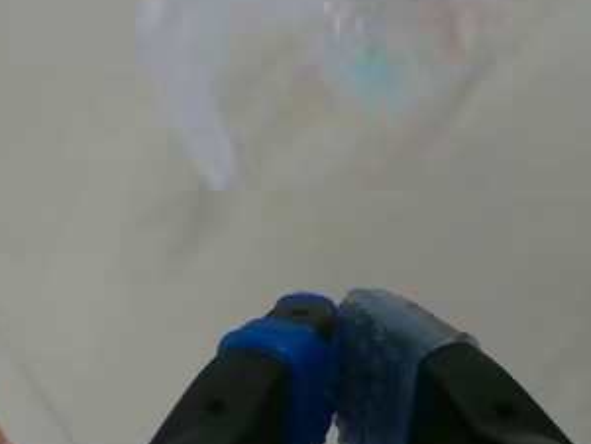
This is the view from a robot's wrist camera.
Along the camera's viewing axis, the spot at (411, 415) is 10.3 centimeters out.
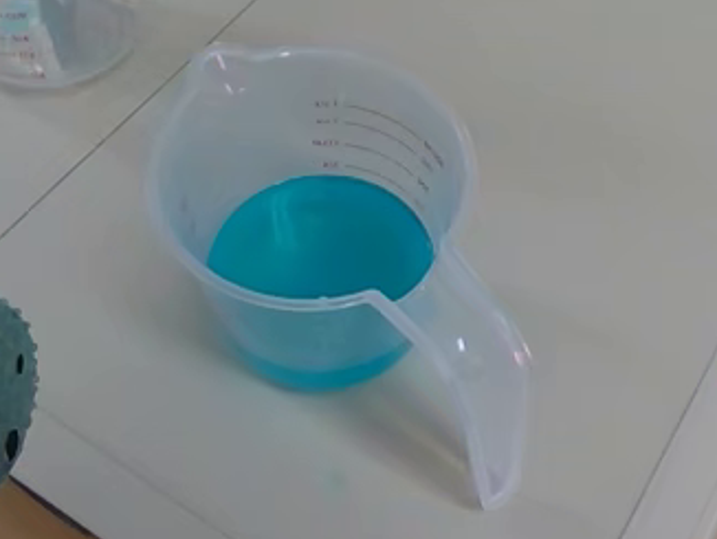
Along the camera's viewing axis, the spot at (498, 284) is 33.0 centimeters out.
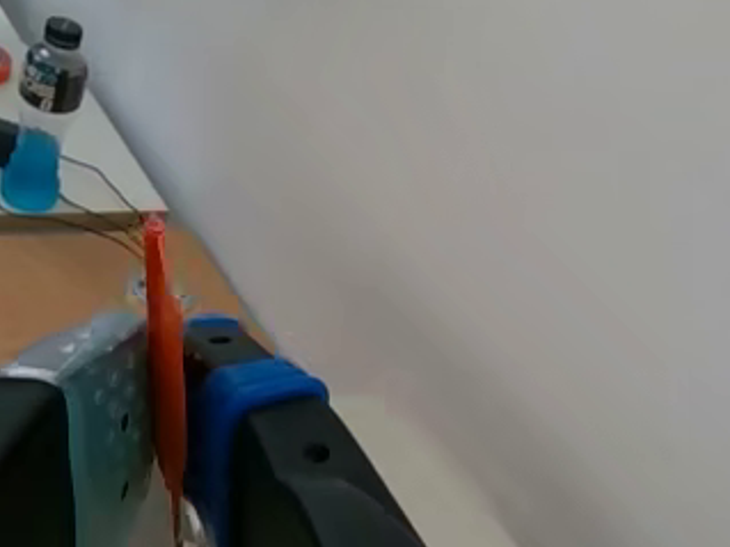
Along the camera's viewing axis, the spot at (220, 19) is 103.6 centimeters out.
